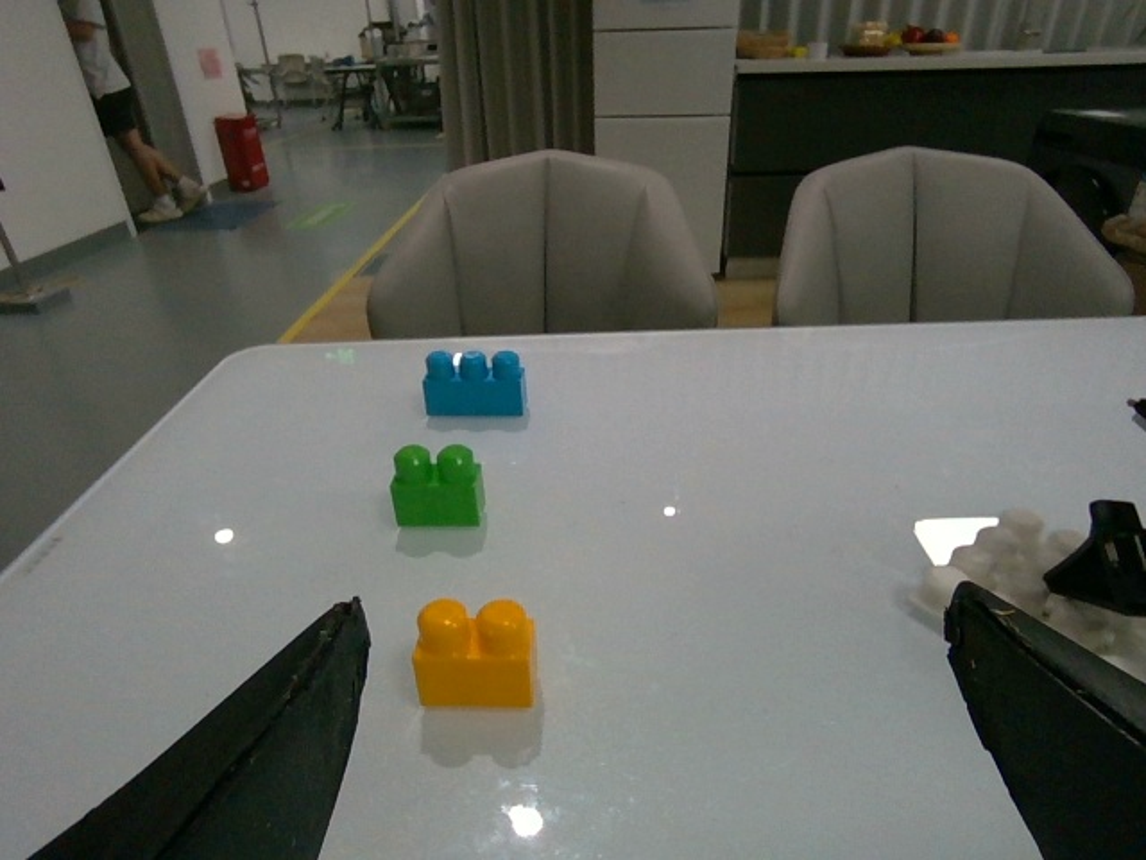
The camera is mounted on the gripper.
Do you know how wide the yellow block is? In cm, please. 6.6 centimeters wide.
